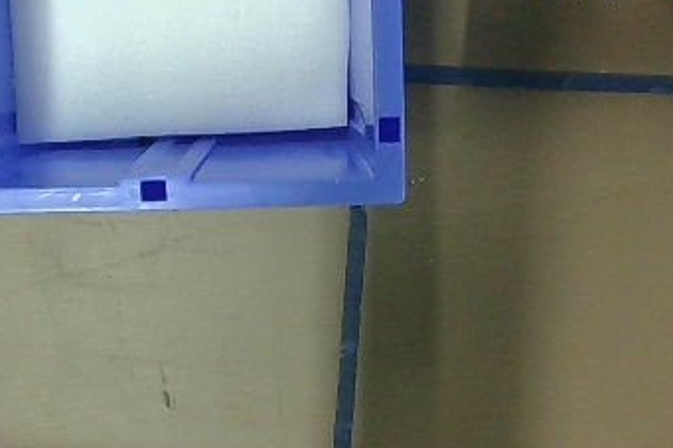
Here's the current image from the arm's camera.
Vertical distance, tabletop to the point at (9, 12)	38 millimeters
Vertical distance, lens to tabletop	501 millimeters
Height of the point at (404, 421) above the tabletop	0 millimeters
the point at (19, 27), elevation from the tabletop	36 millimeters
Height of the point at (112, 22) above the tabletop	36 millimeters
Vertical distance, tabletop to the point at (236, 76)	35 millimeters
